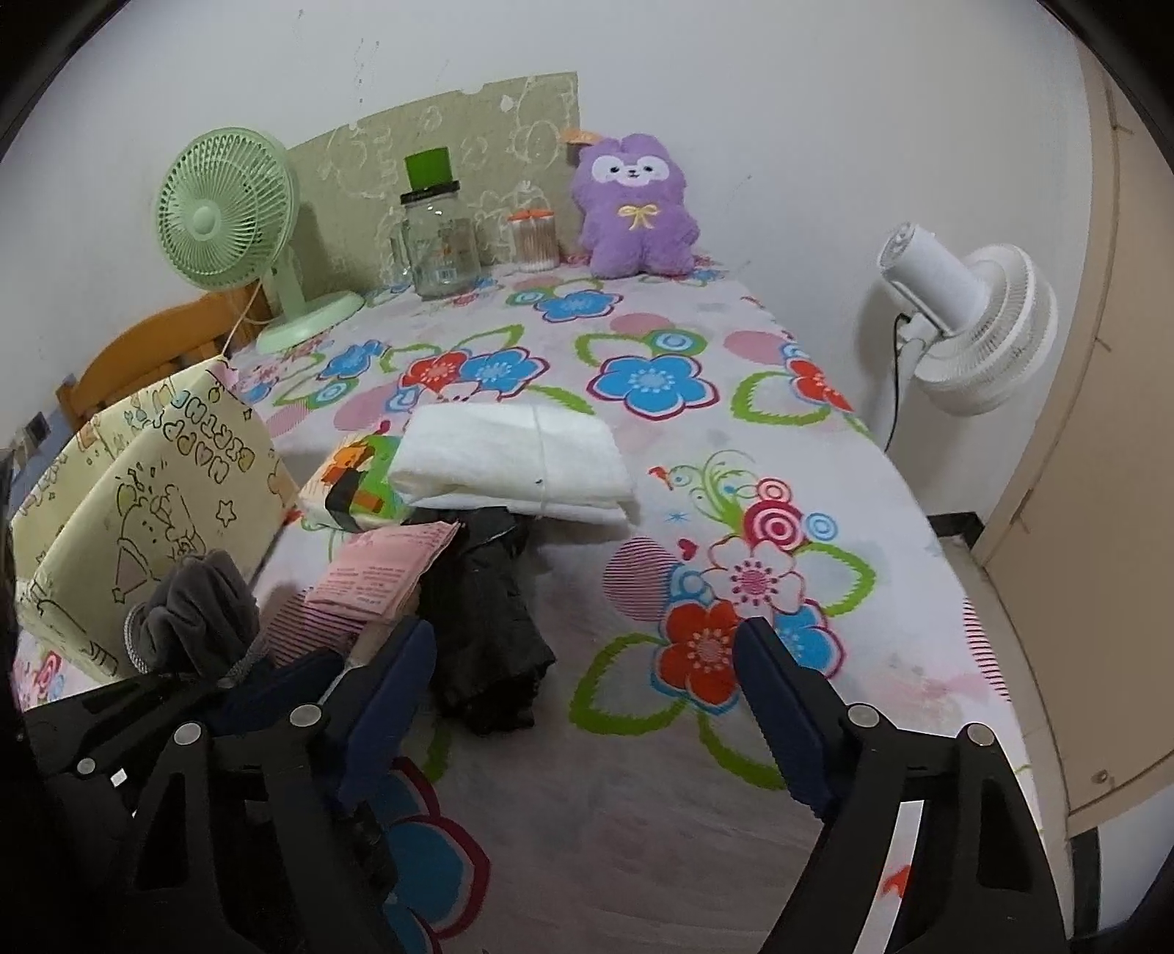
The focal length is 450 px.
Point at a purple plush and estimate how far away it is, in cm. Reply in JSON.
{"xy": [635, 206], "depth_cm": 41.8}
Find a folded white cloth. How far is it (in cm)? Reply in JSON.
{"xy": [514, 463], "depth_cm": 15.6}
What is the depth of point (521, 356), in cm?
32.3
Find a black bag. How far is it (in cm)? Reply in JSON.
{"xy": [485, 624], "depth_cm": 12.9}
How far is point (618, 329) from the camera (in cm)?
34.1
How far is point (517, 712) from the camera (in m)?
0.127
